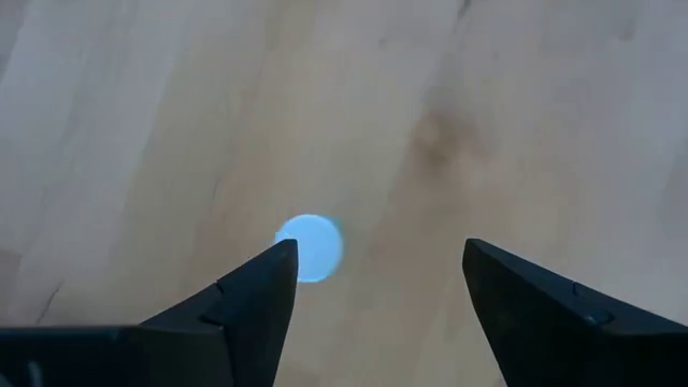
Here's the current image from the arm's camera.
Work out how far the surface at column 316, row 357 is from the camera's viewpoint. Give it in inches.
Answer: approx. 7.8 inches
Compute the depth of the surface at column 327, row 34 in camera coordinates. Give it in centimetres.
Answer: approx. 19.8 centimetres
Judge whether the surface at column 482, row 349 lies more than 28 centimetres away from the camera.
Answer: nope
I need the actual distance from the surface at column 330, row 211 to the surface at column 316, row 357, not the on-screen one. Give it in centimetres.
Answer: approx. 8.5 centimetres
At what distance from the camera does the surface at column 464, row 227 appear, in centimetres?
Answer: approx. 19.5 centimetres
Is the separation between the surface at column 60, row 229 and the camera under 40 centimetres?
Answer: yep
